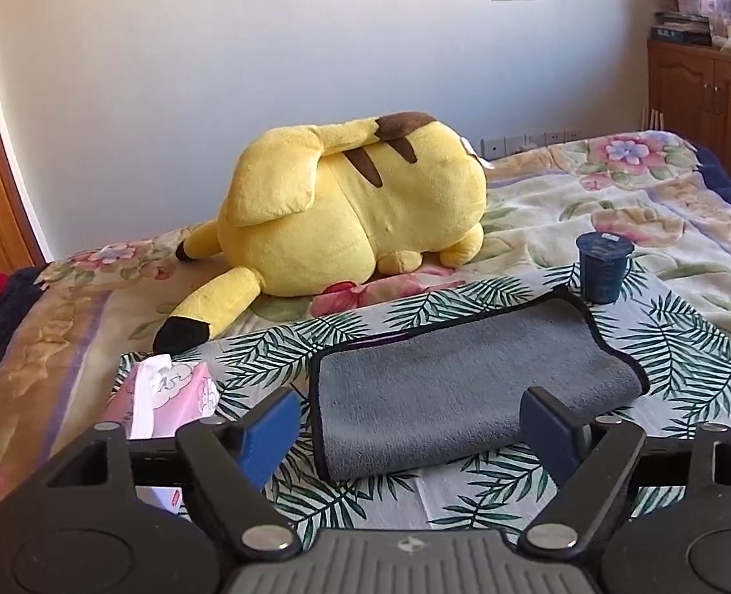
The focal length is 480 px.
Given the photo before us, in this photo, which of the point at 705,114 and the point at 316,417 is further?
the point at 705,114

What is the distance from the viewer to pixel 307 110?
155.3cm

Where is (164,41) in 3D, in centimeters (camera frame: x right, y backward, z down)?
(-69.7, -135.9, -84.5)

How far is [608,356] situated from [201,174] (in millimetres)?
1540

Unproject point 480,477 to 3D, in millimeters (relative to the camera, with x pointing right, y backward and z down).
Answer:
(88, -354, 143)

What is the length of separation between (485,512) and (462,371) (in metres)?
0.156

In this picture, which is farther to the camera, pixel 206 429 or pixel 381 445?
pixel 381 445

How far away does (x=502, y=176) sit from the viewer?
35.66 inches

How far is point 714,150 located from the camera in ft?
4.283

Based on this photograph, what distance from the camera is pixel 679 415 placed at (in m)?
0.354

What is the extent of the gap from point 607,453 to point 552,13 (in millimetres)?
1811

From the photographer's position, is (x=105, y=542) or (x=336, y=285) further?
(x=336, y=285)

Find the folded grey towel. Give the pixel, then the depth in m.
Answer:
(473,387), 0.432 m

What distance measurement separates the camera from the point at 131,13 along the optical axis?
1283 millimetres

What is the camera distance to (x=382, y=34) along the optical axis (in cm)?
143.9

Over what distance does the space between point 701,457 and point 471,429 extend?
12.40 inches

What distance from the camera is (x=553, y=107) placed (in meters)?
1.609

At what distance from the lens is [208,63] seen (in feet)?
4.669
